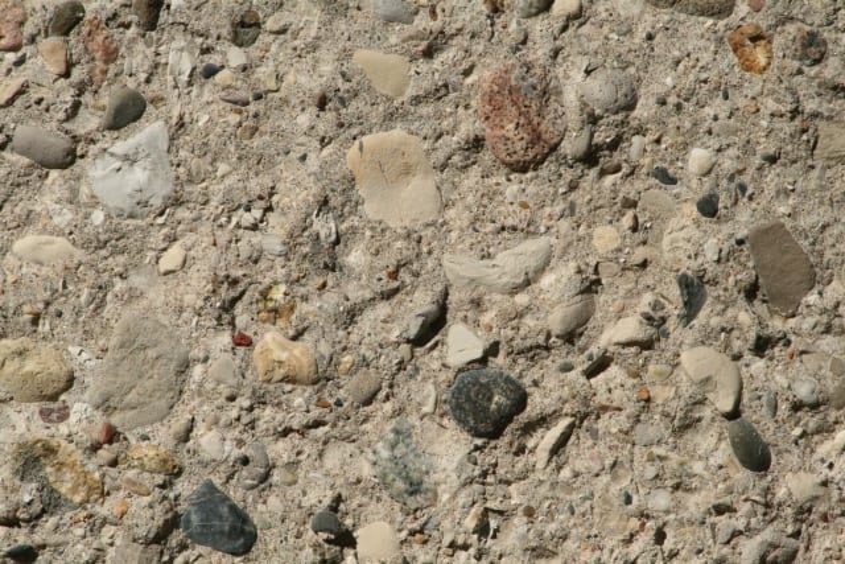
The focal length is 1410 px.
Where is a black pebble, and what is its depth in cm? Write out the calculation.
Location: (486, 400)
Endpoints: (449, 407), (527, 395)
Apparent size = √((527 − 449)² + (407 − 395)²) = 79 px
Physical size ≈ 2.1 cm
Distance from the camera = focal length × physical size ÷ apparent size = 1410 × 2.1 ÷ 79 = 37.5 cm
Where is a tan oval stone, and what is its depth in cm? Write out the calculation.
Location: (284, 361)
Endpoints: (254, 350), (318, 374)
Apparent size = √((318 − 254)² + (374 − 350)²) = 68 px
Physical size ≈ 1.9 cm
Distance from the camera = focal length × physical size ÷ apparent size = 1410 × 1.9 ÷ 68 = 39.4 cm
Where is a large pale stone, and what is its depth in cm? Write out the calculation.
Location: (395, 178)
Endpoints: (365, 136), (424, 221)
Apparent size = √((424 − 365)² + (221 − 136)²) = 103 px
Physical size ≈ 2.9 cm
Distance from the camera = focal length × physical size ÷ apparent size = 1410 × 2.9 ÷ 103 = 39.7 cm
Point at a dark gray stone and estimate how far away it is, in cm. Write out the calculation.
Location: (780, 267)
Endpoints: (766, 223), (794, 313)
Apparent size = √((794 − 766)² + (313 − 223)²) = 94 px
Physical size ≈ 2.5 cm
Distance from the camera = focal length × physical size ÷ apparent size = 1410 × 2.5 ÷ 94 = 37.5 cm
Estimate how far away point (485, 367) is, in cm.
38.3
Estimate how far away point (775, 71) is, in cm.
38.7
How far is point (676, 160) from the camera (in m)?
0.386
